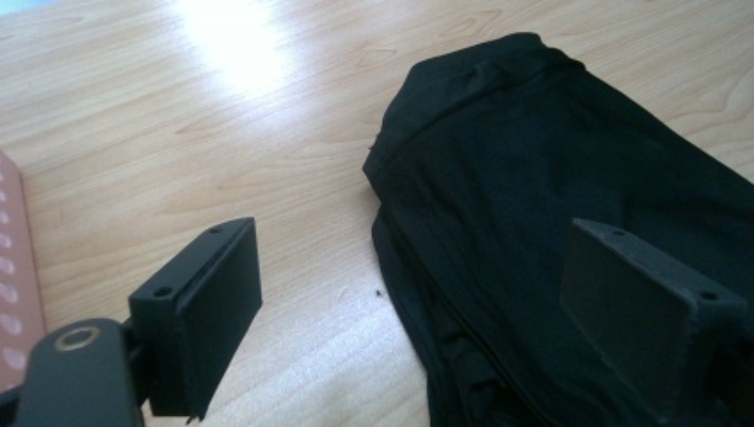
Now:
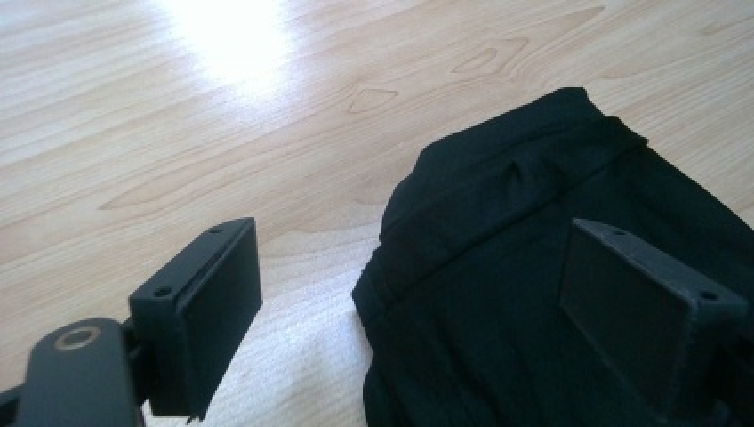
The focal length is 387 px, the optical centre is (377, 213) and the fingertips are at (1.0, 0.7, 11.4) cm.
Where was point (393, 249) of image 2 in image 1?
[390, 128]
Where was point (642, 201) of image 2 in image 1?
[571, 96]
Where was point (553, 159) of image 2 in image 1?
[501, 64]
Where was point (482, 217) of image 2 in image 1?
[449, 98]
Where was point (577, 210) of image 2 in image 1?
[518, 97]
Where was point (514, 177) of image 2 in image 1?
[473, 76]
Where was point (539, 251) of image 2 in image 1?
[491, 121]
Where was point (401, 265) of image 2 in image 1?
[394, 135]
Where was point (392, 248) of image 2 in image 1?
[388, 127]
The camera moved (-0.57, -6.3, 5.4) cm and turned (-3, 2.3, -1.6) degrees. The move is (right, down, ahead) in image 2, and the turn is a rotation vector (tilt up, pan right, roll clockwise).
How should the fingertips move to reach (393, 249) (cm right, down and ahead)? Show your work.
Match in image 1: (390, 128)
Lens distortion: small
Corrected for the turn = (390, 128) rotated by (3, -2.3, 1.6) degrees = (377, 107)
Parallax in y = 107 − 249 = -142 px
Pixels from centre = 107 − 213 = -106 px
Depth = (focal length × move down − pixels from centre × move ahead) / parallax = (387 × (-6.3) − (-106) × 5.4) / (-142) = (-2438.1 − (-572.4)) / (-142) = -1865.7 / (-142) = 13.1 cm
Right of the camera = (x − centre x) × depth / focal length = (393 − 377) × 13.1 / 387 = 0.5 cm
Down from the camera = (y − centre y) × depth / focal length = (249 − 213) × 13.1 / 387 = 1.2 cm
Offset = (right, down, depth) − fingertips = (0.5, 1.2, 13.1) − (1.0, 0.7, 11.4) = (-0.5, 0.5, 1.7) cm
If I closed now, would that point be between the fingertips? no
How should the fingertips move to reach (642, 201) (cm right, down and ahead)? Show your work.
Match in image 1: (571, 96)
Lens distortion: small
Corrected for the turn = (571, 96) rotated by (3, -2.3, 1.6) degrees = (558, 81)
Parallax in y = 81 − 201 = -120 px
Pixels from centre = 81 − 213 = -132 px
Depth = (focal length × move down − pixels from centre × move ahead) / parallax = (387 × (-6.3) − (-132) × 5.4) / (-120) = (-2438.1 − (-712.8)) / (-120) = -1725.3 / (-120) = 14.4 cm
Right of the camera = (x − centre x) × depth / focal length = (642 − 377) × 14.4 / 387 = 9.9 cm
Down from the camera = (y − centre y) × depth / focal length = (201 − 213) × 14.4 / 387 = -0.4 cm
Offset = (right, down, depth) − fingertips = (9.9, -0.4, 14.4) − (1.0, 0.7, 11.4) = (8.9, -1.1, 3.0) cm
If I closed now, would that point be between the fingertips? no
